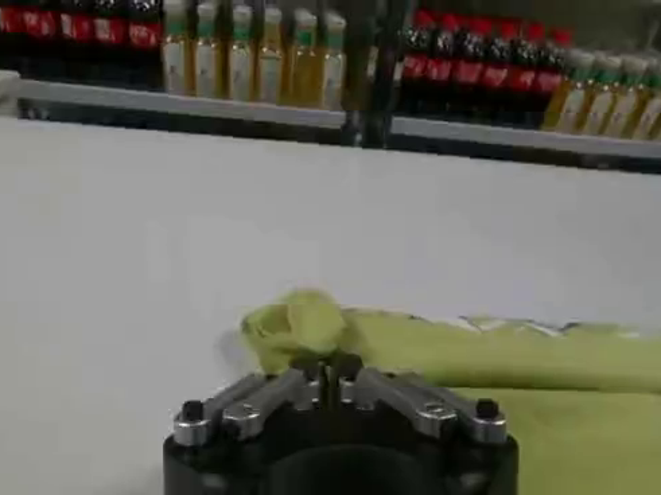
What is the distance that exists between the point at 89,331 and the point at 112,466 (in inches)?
3.49

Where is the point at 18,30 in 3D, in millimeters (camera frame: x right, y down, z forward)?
(-671, -468, 898)

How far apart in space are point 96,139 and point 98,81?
1.930 feet

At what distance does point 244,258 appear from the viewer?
33.5cm

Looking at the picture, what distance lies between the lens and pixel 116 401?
0.206m

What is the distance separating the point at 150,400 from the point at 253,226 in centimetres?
19.6

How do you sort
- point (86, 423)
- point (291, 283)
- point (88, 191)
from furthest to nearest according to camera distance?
point (88, 191) → point (291, 283) → point (86, 423)

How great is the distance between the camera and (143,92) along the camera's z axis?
38.04 inches

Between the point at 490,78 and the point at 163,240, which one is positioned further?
the point at 490,78

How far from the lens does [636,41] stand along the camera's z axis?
148.2cm

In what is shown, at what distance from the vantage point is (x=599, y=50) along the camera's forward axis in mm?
1185

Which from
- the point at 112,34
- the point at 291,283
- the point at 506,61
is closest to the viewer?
the point at 291,283

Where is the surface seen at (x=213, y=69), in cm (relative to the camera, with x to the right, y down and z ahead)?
(-26.9, -40.7, 99.4)

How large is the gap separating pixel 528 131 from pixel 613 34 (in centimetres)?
59.8

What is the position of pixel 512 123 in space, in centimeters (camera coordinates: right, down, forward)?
(46.5, -32.1, 118.2)

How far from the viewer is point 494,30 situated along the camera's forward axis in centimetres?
108.6

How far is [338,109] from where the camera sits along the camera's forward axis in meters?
1.070

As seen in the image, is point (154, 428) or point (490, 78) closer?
point (154, 428)

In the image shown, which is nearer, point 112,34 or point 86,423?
point 86,423

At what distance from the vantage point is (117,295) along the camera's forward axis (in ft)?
0.888

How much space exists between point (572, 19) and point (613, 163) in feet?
1.549

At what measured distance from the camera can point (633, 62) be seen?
1168 mm

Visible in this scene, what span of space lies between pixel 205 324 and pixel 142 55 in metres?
0.918
